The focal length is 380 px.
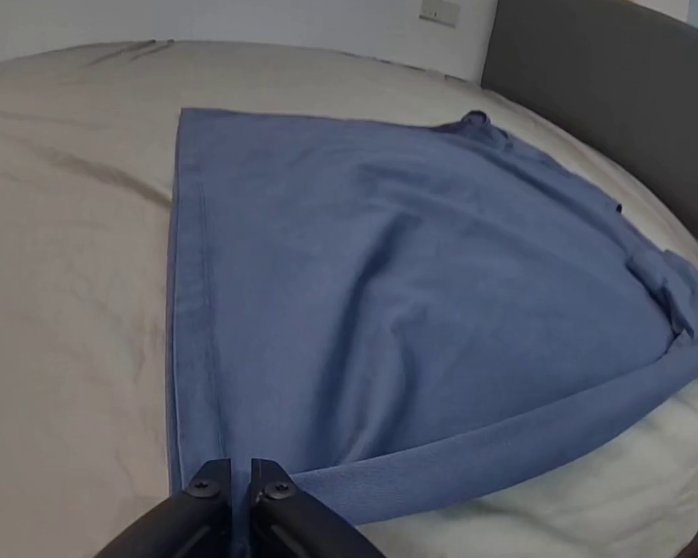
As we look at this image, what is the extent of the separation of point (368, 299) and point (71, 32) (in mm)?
1381

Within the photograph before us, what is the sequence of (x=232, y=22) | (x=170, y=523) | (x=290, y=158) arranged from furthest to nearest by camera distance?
(x=232, y=22)
(x=290, y=158)
(x=170, y=523)

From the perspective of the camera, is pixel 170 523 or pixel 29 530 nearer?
pixel 170 523

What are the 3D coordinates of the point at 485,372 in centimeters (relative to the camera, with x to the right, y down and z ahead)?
(7.7, 4.9, 19.9)

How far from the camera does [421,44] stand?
4.310ft

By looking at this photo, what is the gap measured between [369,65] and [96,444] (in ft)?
4.057

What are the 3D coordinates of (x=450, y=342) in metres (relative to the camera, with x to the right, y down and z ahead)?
(0.058, 0.034, 0.209)

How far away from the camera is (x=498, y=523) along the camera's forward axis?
15.2 centimetres

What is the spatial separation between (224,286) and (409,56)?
1.462m

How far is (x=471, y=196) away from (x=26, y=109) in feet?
2.110

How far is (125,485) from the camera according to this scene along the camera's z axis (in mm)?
117

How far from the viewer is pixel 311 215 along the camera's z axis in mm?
274

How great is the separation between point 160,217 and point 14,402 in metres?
0.169

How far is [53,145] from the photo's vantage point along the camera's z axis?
12.38 inches

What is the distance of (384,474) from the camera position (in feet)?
0.458

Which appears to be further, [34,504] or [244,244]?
[244,244]

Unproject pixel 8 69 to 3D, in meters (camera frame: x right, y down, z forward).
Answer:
(-0.903, -0.643, 0.655)

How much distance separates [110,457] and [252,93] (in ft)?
1.926

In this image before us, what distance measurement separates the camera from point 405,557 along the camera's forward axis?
13.2 centimetres

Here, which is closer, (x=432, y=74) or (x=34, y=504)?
(x=34, y=504)

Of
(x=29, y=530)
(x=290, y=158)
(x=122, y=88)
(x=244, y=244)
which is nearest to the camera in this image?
(x=29, y=530)

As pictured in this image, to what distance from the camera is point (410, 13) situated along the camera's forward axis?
121.9 centimetres

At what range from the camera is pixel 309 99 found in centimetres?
58.0
